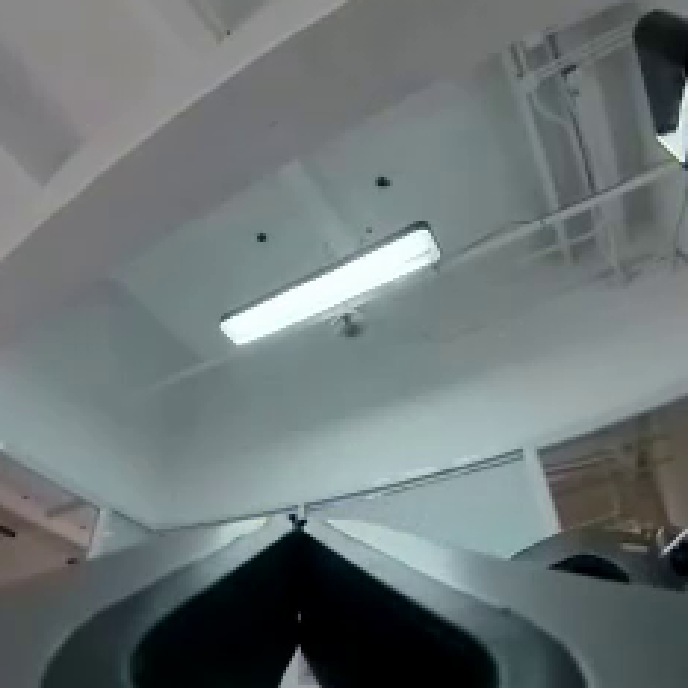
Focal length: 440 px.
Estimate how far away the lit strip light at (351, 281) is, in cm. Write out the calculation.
Real size ~ 119.0 cm
Edge pixels: (230, 340), (435, 241)
Apparent size = sqrt((435 - 230)**2 + (340 - 241)**2) = 228 px
Distance from the camera = focal length * real size / apparent size = 440 * 119.0 / 228 = 229.6 cm
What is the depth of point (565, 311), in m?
2.461
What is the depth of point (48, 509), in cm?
396.5
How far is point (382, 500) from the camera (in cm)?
237.6
